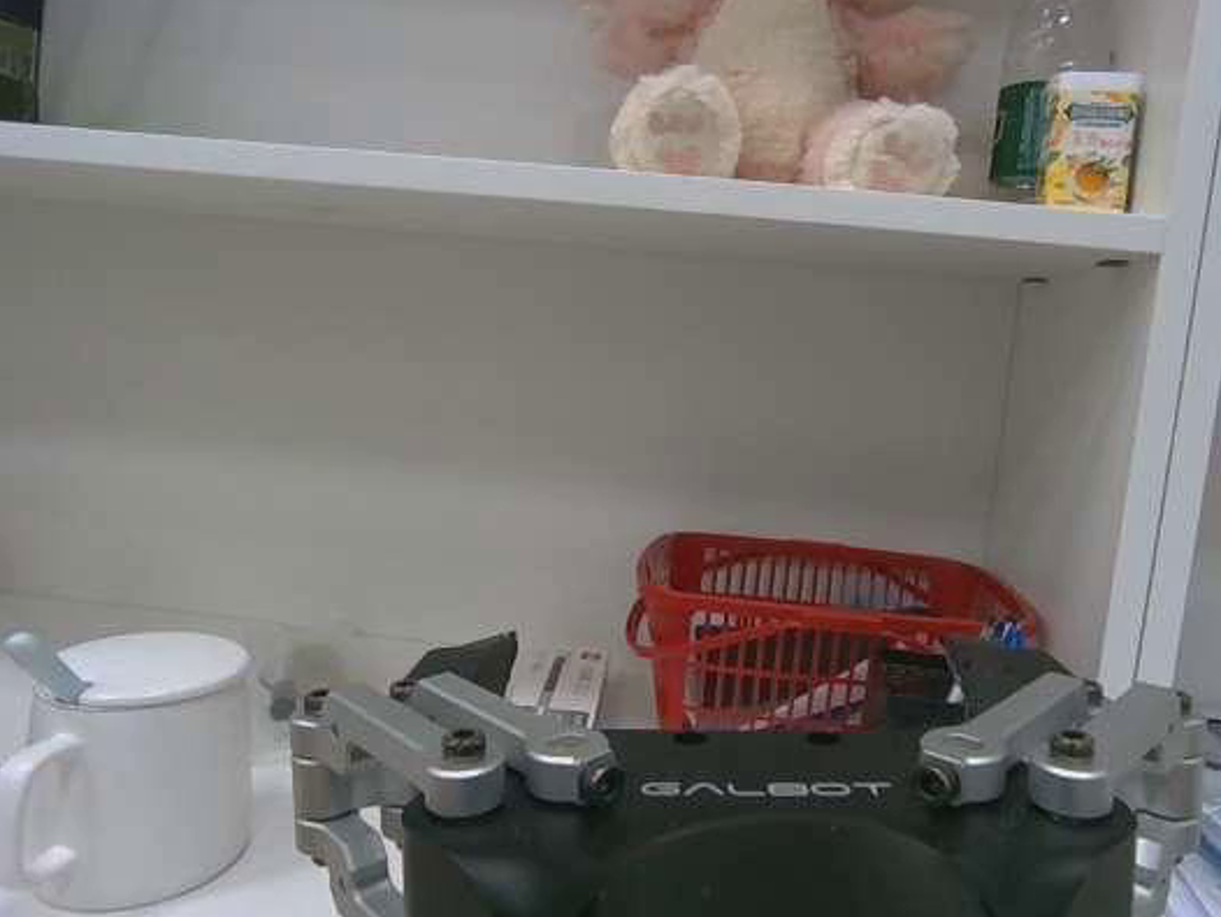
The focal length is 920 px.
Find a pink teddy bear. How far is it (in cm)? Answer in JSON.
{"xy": [785, 59], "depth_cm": 54.1}
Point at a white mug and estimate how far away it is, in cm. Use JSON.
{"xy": [121, 809], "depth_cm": 37.8}
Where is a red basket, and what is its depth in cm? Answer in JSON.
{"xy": [764, 634], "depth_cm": 52.2}
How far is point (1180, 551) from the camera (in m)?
0.453
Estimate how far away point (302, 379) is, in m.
0.714
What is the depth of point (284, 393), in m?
0.716
